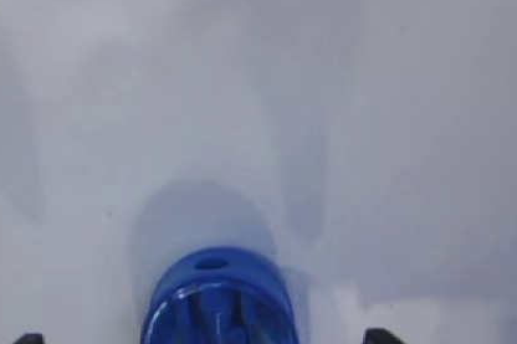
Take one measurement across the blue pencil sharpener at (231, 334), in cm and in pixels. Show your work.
Real size ≈ 3.4 cm
Opposite edges: (140, 343), (296, 329)
Apparent size = √((296 - 140)² + (343 - 329)²) = 157 px
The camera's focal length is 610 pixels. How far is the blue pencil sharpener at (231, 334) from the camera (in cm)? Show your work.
Depth = focal length · real size / apparent size = 610 · 3.4 / 157 = 13.2 cm
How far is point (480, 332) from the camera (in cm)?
14.8
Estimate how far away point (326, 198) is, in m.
0.14
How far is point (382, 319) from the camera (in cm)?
14.9
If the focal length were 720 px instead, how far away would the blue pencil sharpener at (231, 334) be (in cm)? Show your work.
Depth = focal length · real size / apparent size = 720 · 3.4 / 157 = 15.6 cm
